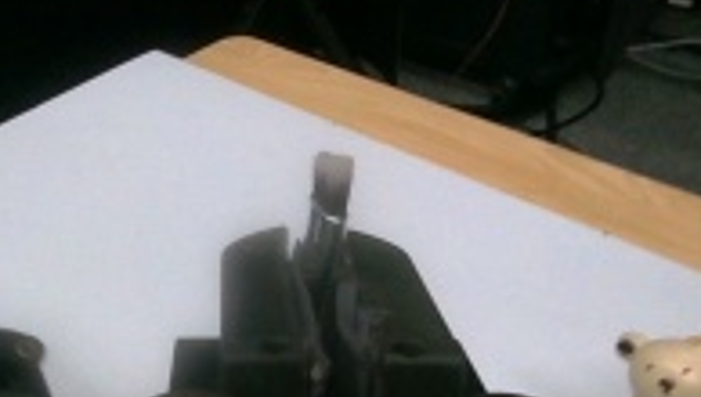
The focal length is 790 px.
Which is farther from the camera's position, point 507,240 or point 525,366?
point 507,240

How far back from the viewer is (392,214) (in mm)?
488

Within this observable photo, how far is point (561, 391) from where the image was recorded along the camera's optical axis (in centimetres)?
37.8

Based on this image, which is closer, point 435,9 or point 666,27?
point 435,9

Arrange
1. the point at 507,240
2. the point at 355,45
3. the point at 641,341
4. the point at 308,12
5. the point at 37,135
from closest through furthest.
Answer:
the point at 641,341, the point at 507,240, the point at 37,135, the point at 308,12, the point at 355,45

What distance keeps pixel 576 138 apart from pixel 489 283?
1384 mm

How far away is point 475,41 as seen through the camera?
1742 mm

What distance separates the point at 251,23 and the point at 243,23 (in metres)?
0.02

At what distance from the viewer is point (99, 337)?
1.298 ft

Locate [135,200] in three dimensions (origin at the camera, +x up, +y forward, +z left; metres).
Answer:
(-0.001, 0.494, 0.138)

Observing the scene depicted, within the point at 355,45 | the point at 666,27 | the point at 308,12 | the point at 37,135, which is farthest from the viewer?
the point at 666,27

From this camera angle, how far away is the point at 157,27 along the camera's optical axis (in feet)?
5.05

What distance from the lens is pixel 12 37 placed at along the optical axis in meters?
1.27

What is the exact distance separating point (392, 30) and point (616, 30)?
1.558ft

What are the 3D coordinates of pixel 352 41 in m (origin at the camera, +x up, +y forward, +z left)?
(0.335, 1.737, 0.003)

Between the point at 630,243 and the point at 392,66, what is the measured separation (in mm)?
1321

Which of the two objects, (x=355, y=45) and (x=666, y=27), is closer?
(x=355, y=45)

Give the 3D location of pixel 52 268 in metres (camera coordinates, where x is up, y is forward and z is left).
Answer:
(-0.040, 0.438, 0.174)

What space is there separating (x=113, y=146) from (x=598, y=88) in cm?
152.0

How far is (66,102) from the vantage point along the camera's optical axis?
59.7 centimetres

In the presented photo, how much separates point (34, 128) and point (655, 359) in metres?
0.46

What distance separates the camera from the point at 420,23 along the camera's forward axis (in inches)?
68.53

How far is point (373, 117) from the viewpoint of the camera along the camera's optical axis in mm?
619
